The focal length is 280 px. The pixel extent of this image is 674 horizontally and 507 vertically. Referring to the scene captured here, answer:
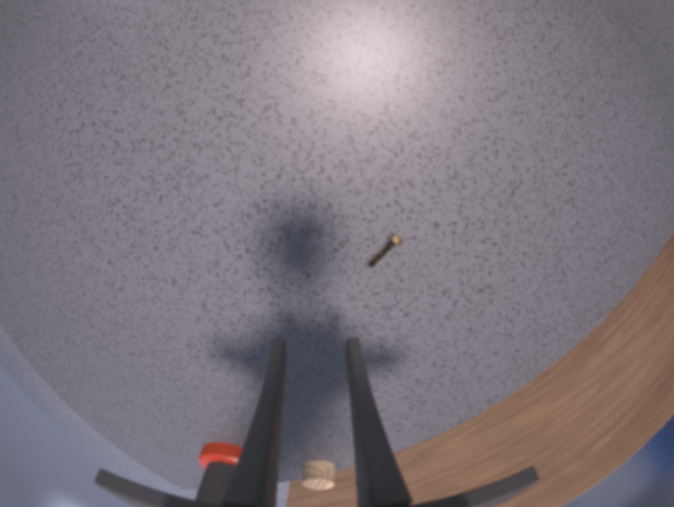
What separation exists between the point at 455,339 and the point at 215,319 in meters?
0.171

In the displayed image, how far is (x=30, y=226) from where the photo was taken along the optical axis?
14.9 centimetres

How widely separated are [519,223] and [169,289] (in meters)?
0.238

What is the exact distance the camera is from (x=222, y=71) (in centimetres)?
11.9

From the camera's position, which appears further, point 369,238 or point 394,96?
point 369,238

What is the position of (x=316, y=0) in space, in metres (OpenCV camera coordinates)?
(-0.007, -0.133, 0.105)

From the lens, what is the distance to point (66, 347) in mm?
207

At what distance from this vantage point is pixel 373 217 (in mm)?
152

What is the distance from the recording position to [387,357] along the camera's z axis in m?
0.191

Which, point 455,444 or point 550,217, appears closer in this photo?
point 550,217

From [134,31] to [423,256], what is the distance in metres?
0.232

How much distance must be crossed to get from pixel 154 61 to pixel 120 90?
0.031 meters

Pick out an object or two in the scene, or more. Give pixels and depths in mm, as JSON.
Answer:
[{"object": "cylinder", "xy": [318, 475], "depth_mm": 235}, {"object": "bolt", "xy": [385, 249], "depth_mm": 153}]

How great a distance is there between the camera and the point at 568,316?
18.3 cm

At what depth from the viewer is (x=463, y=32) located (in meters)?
0.111

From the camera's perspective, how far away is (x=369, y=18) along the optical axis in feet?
0.361

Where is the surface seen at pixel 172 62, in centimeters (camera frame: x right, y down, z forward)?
(-9.2, -11.0, 11.4)

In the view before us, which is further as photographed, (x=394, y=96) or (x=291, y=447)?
(x=291, y=447)
